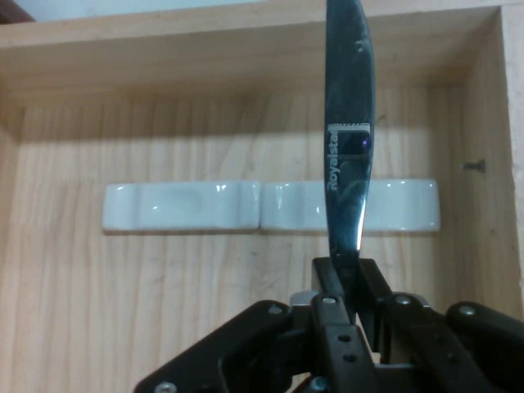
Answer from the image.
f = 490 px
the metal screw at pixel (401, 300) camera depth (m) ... 0.14
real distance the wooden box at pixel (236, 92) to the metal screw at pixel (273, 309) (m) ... 0.24
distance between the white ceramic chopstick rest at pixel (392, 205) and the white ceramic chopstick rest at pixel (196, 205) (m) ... 0.13
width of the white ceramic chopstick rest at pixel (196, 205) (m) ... 0.03
